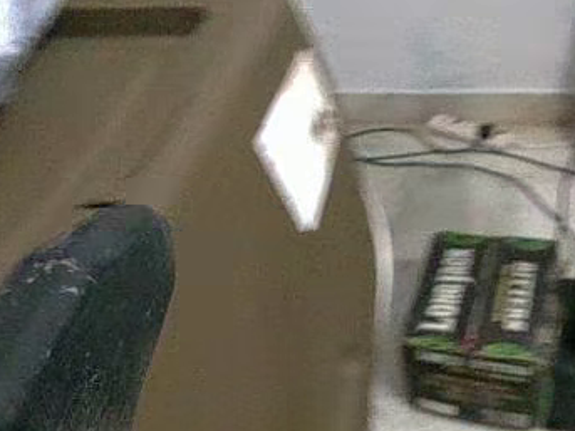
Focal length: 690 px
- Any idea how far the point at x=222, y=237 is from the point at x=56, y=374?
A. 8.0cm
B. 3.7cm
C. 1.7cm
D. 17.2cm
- D
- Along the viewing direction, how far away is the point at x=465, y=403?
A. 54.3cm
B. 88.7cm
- B
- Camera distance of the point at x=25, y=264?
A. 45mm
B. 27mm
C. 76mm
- C
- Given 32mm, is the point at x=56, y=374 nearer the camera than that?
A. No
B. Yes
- A
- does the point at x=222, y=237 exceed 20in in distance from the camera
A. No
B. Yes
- A
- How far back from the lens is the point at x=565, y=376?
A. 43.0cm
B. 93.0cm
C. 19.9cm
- B
